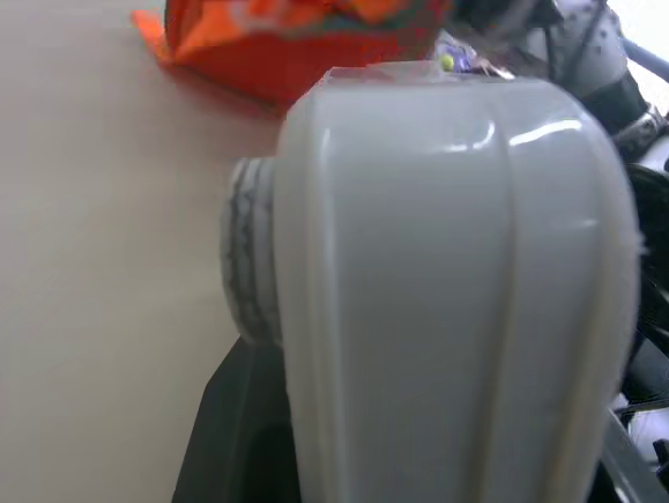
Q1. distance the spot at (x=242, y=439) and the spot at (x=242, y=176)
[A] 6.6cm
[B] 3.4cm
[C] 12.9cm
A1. B

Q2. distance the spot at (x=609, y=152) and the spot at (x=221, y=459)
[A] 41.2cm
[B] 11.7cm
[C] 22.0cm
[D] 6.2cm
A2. D

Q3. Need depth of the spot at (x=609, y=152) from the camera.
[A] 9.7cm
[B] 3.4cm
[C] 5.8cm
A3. C

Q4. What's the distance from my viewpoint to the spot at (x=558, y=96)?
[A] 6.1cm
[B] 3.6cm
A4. A

